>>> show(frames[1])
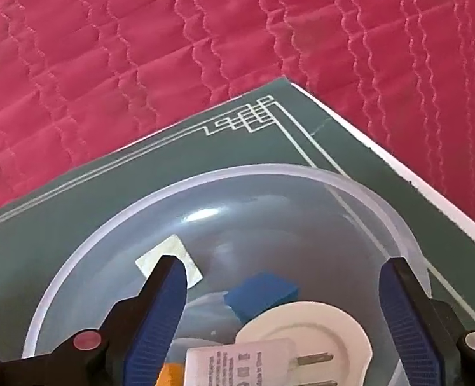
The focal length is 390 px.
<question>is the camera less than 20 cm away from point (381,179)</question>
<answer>No</answer>
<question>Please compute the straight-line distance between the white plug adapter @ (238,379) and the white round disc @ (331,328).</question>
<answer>4.9 cm</answer>
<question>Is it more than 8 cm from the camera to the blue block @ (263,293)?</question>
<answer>Yes</answer>
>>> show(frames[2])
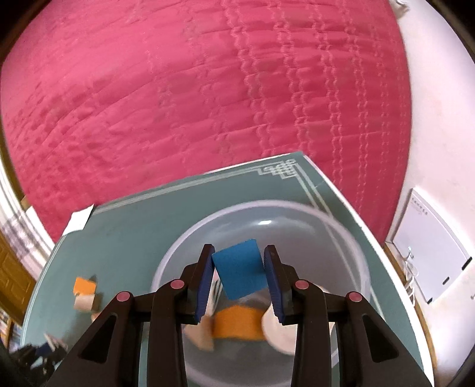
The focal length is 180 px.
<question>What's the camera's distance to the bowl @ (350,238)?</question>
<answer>16.3 cm</answer>
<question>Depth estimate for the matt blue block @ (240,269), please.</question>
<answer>11.0 cm</answer>
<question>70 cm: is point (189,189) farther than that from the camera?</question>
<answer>No</answer>
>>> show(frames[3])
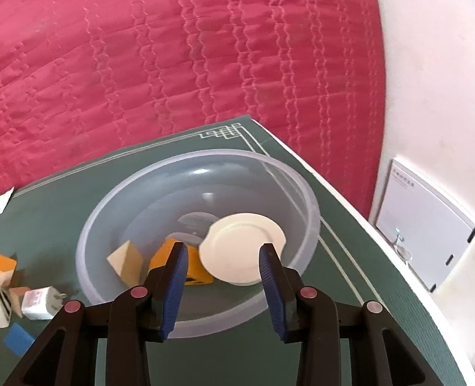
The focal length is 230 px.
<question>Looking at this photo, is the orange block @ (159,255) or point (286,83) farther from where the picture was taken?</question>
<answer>Point (286,83)</answer>
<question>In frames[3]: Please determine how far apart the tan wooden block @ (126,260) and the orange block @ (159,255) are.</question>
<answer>2.7 cm</answer>
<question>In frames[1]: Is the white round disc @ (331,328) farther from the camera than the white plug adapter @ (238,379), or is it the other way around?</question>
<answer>The white round disc</answer>
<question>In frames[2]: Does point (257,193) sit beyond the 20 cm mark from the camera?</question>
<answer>Yes</answer>
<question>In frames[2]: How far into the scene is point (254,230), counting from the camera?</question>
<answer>24.2 cm</answer>
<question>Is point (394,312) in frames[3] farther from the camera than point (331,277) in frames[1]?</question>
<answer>No</answer>
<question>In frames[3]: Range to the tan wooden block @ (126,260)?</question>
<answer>16.3 cm</answer>
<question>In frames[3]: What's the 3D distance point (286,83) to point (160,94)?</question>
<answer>28.9 cm</answer>
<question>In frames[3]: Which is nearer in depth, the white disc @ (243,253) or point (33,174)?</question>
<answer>The white disc @ (243,253)</answer>
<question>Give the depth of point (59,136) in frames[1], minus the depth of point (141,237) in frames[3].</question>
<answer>23.8 cm</answer>
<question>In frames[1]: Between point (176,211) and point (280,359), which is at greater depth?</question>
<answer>Point (176,211)</answer>
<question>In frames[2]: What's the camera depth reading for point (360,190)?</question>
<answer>50.7 cm</answer>
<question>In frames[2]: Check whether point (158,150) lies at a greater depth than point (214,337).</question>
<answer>Yes</answer>
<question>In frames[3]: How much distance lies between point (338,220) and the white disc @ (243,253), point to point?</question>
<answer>10.4 cm</answer>
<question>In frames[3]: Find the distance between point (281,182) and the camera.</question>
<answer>23.0 cm</answer>
